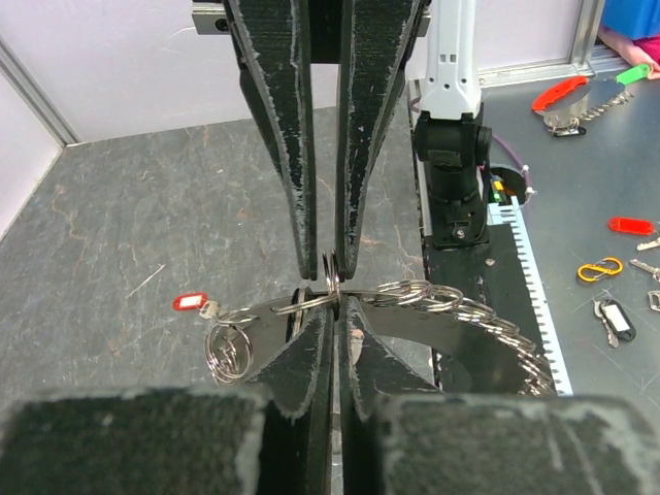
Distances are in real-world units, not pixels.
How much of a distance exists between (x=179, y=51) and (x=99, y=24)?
0.449ft

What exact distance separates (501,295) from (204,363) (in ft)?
1.174

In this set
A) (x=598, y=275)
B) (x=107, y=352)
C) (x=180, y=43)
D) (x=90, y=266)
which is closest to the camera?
(x=598, y=275)

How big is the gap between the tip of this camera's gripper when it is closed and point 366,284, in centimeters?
41.4

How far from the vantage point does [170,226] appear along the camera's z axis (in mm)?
705

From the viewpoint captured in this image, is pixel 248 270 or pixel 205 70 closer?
pixel 248 270

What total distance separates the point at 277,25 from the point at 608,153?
66.0cm

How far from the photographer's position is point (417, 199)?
2.089 feet

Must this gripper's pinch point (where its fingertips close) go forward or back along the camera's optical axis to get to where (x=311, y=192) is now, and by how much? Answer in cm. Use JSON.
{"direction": "back", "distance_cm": 3.0}

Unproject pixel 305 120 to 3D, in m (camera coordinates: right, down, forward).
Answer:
(-0.006, -0.032, 0.111)

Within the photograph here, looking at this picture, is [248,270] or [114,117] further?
[114,117]

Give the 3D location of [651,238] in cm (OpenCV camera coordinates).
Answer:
(38.1, -1.0, 51.3)

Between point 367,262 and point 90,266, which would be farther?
point 90,266

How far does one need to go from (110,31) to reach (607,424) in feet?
3.101

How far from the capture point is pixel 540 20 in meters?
0.727

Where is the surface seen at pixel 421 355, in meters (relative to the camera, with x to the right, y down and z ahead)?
(0.100, 0.118, 0.484)

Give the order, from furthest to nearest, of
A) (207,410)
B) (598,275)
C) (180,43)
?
(180,43) > (598,275) > (207,410)

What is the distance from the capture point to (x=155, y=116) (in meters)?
0.918

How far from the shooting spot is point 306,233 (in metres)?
0.123

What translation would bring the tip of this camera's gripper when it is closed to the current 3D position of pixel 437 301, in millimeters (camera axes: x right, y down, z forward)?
(34, -1, -2)

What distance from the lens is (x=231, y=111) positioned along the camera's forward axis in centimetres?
89.8

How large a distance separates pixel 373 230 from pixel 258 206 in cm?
19.2

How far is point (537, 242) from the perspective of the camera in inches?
21.43

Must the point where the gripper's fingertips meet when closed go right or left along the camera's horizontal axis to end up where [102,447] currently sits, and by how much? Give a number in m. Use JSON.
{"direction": "left", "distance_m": 0.018}

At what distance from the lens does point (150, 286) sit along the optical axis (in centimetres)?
63.1

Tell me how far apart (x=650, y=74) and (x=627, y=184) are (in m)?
0.259

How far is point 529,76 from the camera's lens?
2.509 feet
